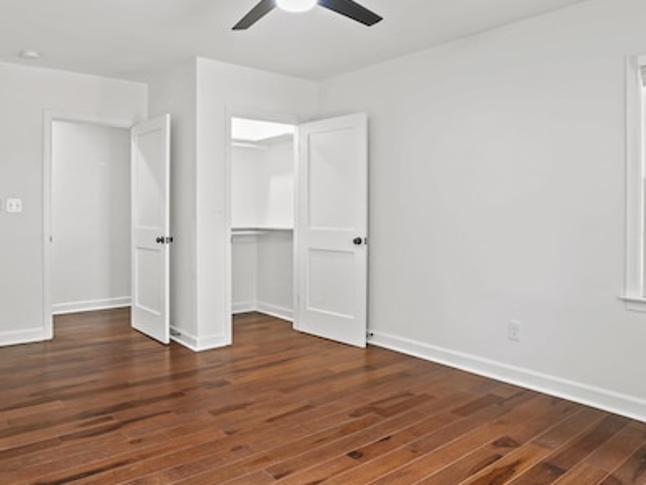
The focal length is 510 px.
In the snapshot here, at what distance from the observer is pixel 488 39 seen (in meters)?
3.79

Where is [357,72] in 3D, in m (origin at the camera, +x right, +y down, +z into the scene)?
(0.31, -1.60, 4.80)

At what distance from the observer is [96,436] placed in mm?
2701

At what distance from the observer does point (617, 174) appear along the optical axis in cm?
322

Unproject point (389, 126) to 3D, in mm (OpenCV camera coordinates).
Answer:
(574, -1026, 4529)

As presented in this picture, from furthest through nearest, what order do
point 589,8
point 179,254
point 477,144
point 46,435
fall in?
1. point 179,254
2. point 477,144
3. point 589,8
4. point 46,435

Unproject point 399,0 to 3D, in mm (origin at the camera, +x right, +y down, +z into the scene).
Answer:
(472, -1518, 3215)

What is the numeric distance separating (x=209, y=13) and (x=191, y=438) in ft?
8.70

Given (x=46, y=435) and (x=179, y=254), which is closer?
(x=46, y=435)

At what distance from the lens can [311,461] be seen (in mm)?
2527

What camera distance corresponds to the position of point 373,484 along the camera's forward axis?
2.35 metres

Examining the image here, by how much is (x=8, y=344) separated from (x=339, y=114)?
371 cm

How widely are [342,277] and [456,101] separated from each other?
1.80m

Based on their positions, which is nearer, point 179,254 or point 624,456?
point 624,456

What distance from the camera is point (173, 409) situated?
10.2 ft

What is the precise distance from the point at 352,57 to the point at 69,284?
4262 mm

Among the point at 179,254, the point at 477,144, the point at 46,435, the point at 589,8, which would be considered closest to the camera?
the point at 46,435

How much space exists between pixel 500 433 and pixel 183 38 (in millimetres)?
3430

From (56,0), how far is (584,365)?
4.06 meters

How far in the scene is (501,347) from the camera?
3812mm

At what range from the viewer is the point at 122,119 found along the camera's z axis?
5019 millimetres

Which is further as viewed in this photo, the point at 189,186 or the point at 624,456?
the point at 189,186

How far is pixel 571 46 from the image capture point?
337cm
